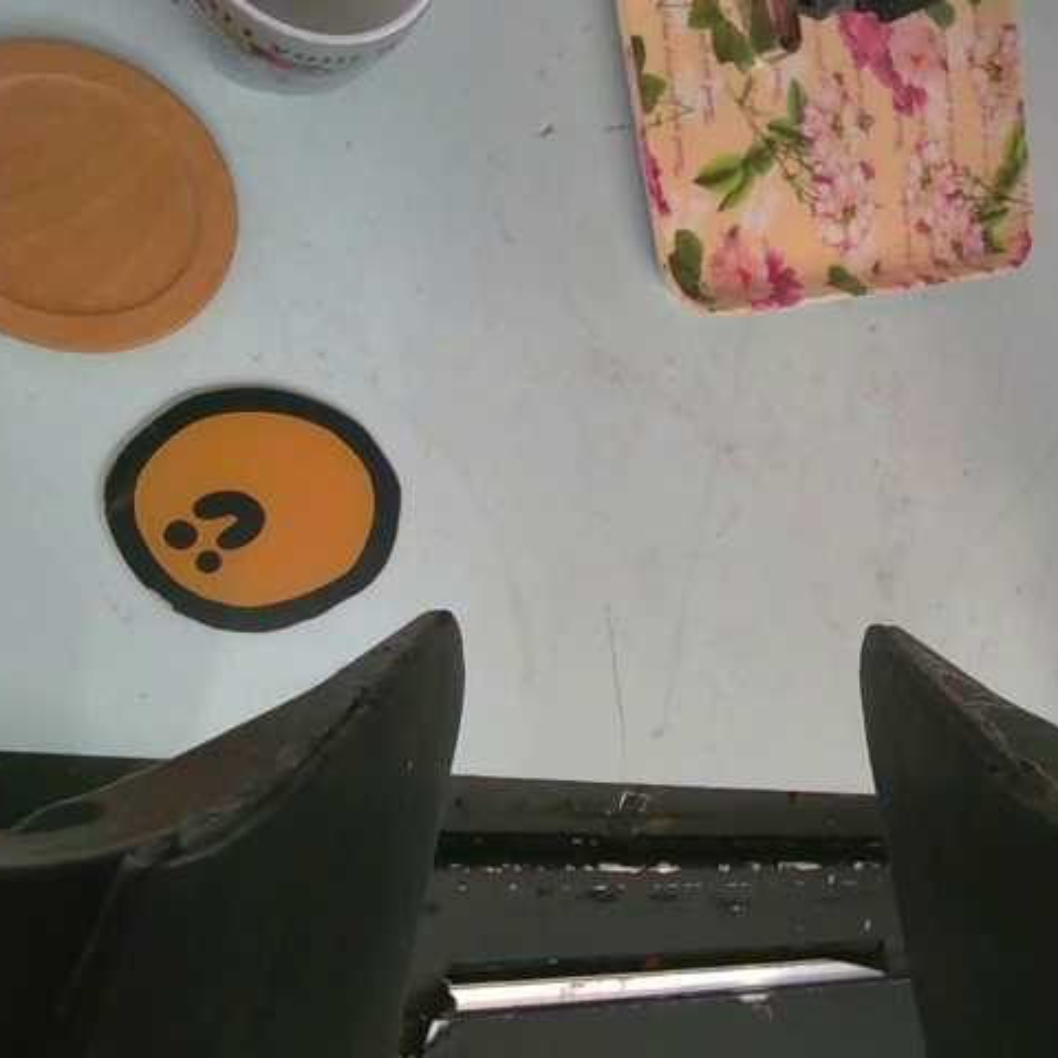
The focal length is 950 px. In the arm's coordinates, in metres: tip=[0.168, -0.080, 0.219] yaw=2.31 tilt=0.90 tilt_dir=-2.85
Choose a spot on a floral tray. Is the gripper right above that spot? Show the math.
Floral tray: pixel (836, 153)
Spot straight below the gripper: (373, 530)
Error right in the image: about 0.204 m
Error up in the image: about 0.157 m
Image right, in the arm's axes = (cos(yaw), sin(yaw)) = (cos(2.31), sin(2.31)) = (-0.674, 0.739)
Image up, in the arm's axes = (-sin(yaw), cos(yaw)) = (-0.739, -0.674)
Move = error right * image right + error up * image up = 0.204 * (-0.674, 0.739) + 0.157 * (-0.739, -0.674) = (-0.254, 0.045) m
Goal = tip + move = (0.168, -0.080) + (-0.254, 0.045) = (-0.086, -0.035) m
Length of the move = sqrt((-0.254)^2 + 0.045^2) = 0.258 m
Lined up (within 0.02 m)? 0.258 >= 0.02, so no
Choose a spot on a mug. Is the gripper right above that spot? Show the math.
Mug: pixel (289, 45)
Spot straight below the gripper: (373, 530)
Error right in the image: about -0.033 m
Error up in the image: about 0.133 m
Image right, in the arm's axes = (cos(yaw), sin(yaw)) = (cos(2.31), sin(2.31)) = (-0.674, 0.739)
Image up, in the arm's axes = (-sin(yaw), cos(yaw)) = (-0.739, -0.674)
Move = error right * image right + error up * image up = -0.033 * (-0.674, 0.739) + 0.133 * (-0.739, -0.674) = (-0.076, -0.114) m
Goal = tip + move = (0.168, -0.080) + (-0.076, -0.114) = (0.092, -0.194) m
Length of the move = sqrt((-0.076)^2 + (-0.114)^2) = 0.137 m
Lined up (within 0.02 m)? 0.137 >= 0.02, so no
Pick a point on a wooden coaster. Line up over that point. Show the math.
Wooden coaster: pixel (56, 170)
Spot straight below the gripper: (373, 530)
Error right in the image: about -0.090 m
Error up in the image: about 0.112 m
Image right, in the arm's axes = (cos(yaw), sin(yaw)) = (cos(2.31), sin(2.31)) = (-0.674, 0.739)
Image up, in the arm's axes = (-sin(yaw), cos(yaw)) = (-0.739, -0.674)
Move = error right * image right + error up * image up = -0.090 * (-0.674, 0.739) + 0.112 * (-0.739, -0.674) = (-0.022, -0.142) m
Goal = tip + move = (0.168, -0.080) + (-0.022, -0.142) = (0.146, -0.222) m
Length of the move = sqrt((-0.022)^2 + (-0.142)^2) = 0.144 m
Already lined up (within 0.02 m)? 0.144 >= 0.02, so no
